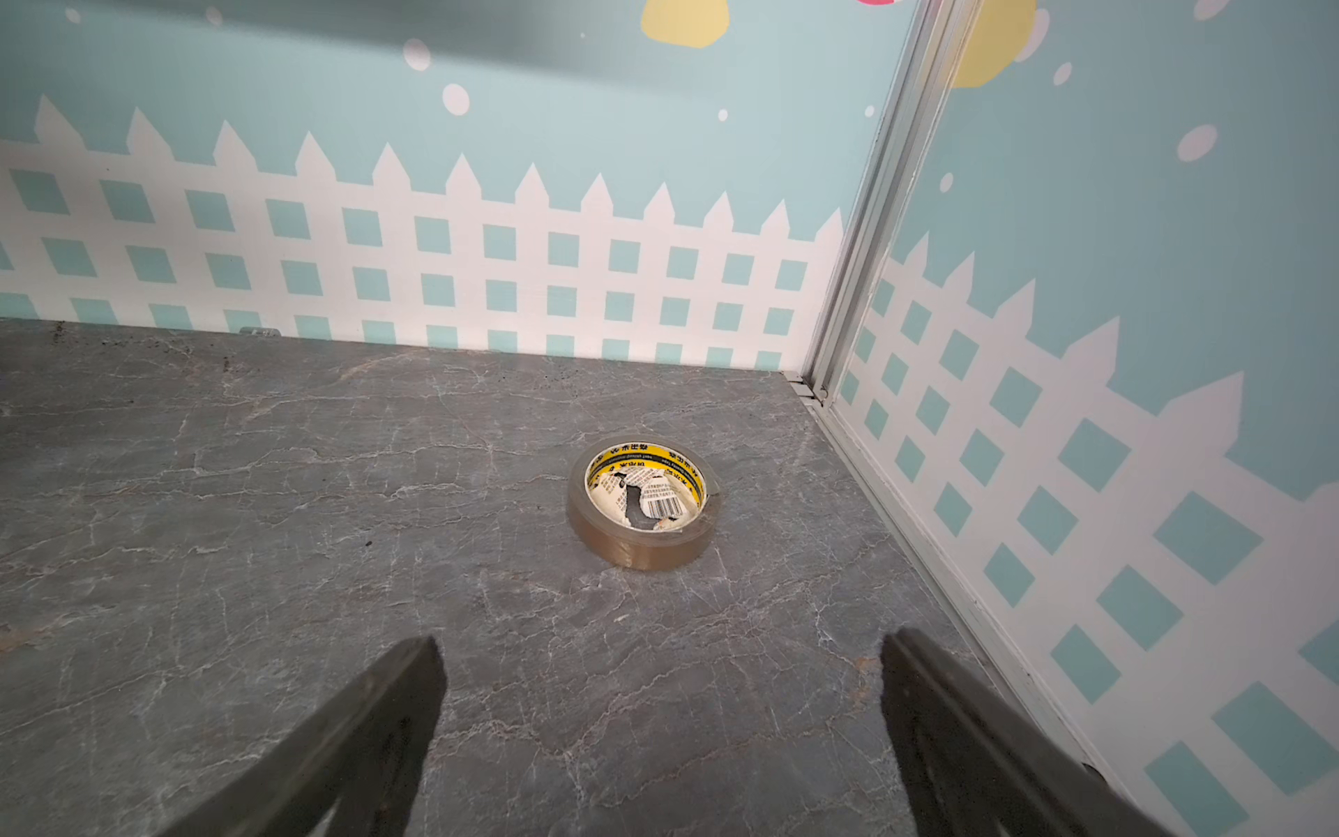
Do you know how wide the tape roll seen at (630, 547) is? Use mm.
98

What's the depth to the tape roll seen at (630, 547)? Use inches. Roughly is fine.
11

